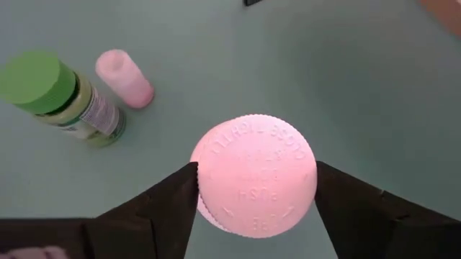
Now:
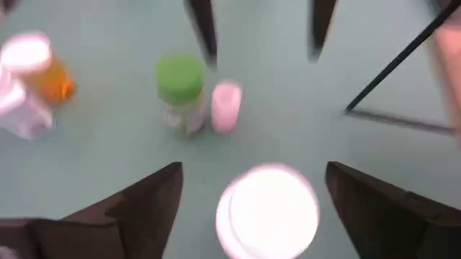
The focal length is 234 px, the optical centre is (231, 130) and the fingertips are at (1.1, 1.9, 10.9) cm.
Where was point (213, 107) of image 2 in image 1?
[108, 83]
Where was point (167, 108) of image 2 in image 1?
[55, 123]
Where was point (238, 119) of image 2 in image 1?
[150, 81]
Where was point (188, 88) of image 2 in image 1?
[55, 83]
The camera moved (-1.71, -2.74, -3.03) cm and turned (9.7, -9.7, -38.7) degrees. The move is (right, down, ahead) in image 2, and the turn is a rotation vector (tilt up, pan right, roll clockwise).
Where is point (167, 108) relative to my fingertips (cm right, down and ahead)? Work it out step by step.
In image 1: (55, 123)
Lens distortion: small
Without the rotation = (55, 123) rotated by (-9.7, 9.7, 38.7) degrees = (136, 75)
Parallax in y = 75 − 108 = -33 px
Pixels from centre = 75 − 130 = -55 px
Depth = (focal length × move down − pixels from centre × move ahead) / parallax = (234 × (-2.74) − (-55) × (-3.03)) / (-33) = (-641.16 − 166.65) / (-33) = -807.81 / (-33) = 24.5 cm
Right of the camera = (x − centre x) × depth / focal length = (167 − 231) × 24.5 / 234 = -6.7 cm
Down from the camera = (y − centre y) × depth / focal length = (108 − 130) × 24.5 / 234 = -2.3 cm
From the fingertips = (right, down, depth) − fingertips = (-6.7, -2.3, 24.5) − (1.1, 1.9, 10.9) = (-7.8, -4.2, 13.6) cm
Between the fingers? no
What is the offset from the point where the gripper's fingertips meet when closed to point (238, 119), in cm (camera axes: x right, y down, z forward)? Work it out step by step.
In image 1: (150, 81)
Lens distortion: small
Without the rotation = (150, 81) rotated by (-9.7, 9.7, 38.7) degrees = (224, 95)
Parallax in y = 95 − 119 = -24 px
Pixels from centre = 95 − 130 = -35 px
Depth = (focal length × move down − pixels from centre × move ahead) / parallax = (234 × (-2.74) − (-35) × (-3.03)) / (-24) = (-641.16 − 106.05) / (-24) = -747.21 / (-24) = 31.1 cm
Right of the camera = (x − centre x) × depth / focal length = (238 − 231) × 31.1 / 234 = 0.9 cm
Down from the camera = (y − centre y) × depth / focal length = (119 − 130) × 31.1 / 234 = -1.5 cm
From the fingertips = (right, down, depth) − fingertips = (0.9, -1.5, 31.1) − (1.1, 1.9, 10.9) = (-0.2, -3.4, 20.2) cm
Between the fingers? no
